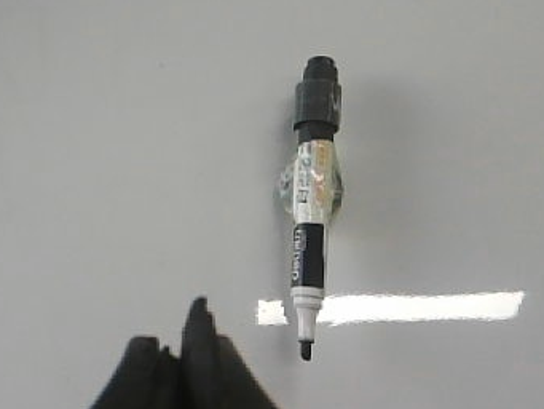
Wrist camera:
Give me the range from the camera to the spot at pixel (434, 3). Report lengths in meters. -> 0.404
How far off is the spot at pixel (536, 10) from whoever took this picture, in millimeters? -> 407
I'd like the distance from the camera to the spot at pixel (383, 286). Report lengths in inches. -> 14.6
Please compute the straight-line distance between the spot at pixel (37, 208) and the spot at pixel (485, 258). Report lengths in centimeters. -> 21.1
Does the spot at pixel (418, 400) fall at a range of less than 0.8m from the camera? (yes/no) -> Yes
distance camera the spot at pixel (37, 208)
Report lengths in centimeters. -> 36.4
